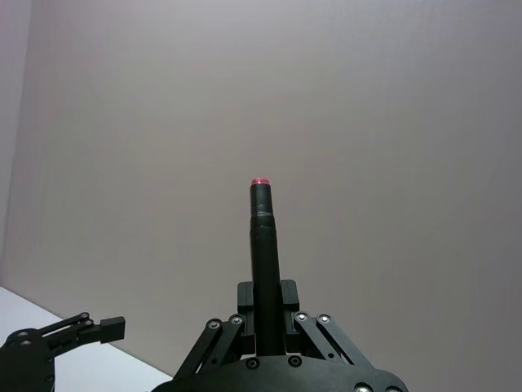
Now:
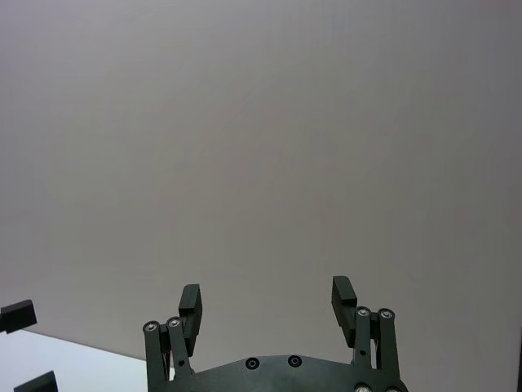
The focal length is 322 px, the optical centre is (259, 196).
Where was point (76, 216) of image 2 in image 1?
[145, 233]
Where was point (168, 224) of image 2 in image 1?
[230, 259]
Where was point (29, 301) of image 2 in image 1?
[122, 318]
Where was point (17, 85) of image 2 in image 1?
[120, 110]
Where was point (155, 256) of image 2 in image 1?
[212, 286]
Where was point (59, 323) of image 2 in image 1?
hidden
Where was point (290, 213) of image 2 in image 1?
[352, 274]
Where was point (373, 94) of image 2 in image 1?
[454, 179]
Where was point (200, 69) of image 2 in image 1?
[288, 126]
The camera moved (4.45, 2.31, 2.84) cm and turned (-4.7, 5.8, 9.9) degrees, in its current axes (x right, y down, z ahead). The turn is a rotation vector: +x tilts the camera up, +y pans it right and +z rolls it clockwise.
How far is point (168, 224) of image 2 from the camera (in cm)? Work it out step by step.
Match in image 1: (230, 259)
Lens distortion: small
Without the rotation = (230, 259) rotated by (4.7, -5.8, -9.9) degrees = (207, 240)
Parallax in x = 207 - 168 = 39 px
Pixels from centre = 207 - 259 = -52 px
Depth = (focal length * move right - pixels from centre * move ahead) / parallax = (322 * 4.45 - (-52) * 2.84) / 39 = (1432.9 - (-147.68)) / 39 = 1580.58 / 39 = 40.5 cm
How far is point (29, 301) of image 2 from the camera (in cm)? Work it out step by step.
Match in image 1: (122, 318)
Lens distortion: small
Without the rotation = (122, 318) rotated by (4.7, -5.8, -9.9) degrees = (108, 318)
Parallax in x = 108 - 29 = 79 px
Pixels from centre = 108 - 259 = -151 px
Depth = (focal length * move right - pixels from centre * move ahead) / parallax = (322 * 4.45 - (-151) * 2.84) / 79 = (1432.9 - (-428.84)) / 79 = 1861.74 / 79 = 23.6 cm
